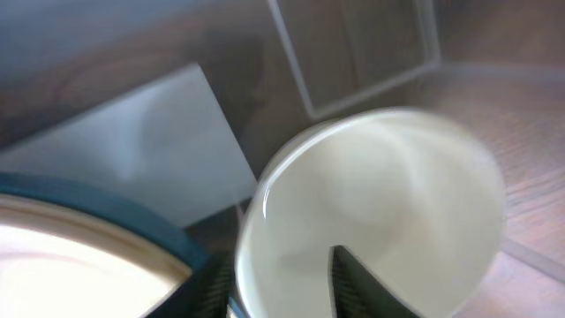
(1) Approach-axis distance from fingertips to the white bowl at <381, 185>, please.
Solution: Around 0.068 m forward.
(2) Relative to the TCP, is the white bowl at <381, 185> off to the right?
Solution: Yep.
